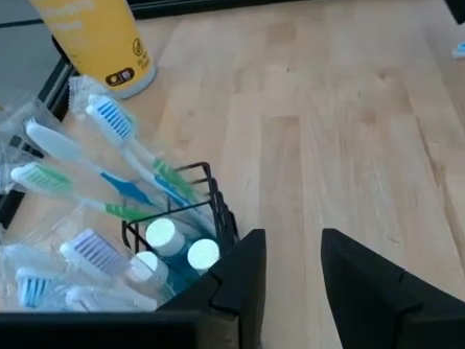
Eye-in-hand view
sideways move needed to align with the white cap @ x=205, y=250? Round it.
left: 5 cm
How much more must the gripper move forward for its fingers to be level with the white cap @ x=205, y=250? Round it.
11 cm
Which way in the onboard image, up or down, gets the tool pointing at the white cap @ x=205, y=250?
down
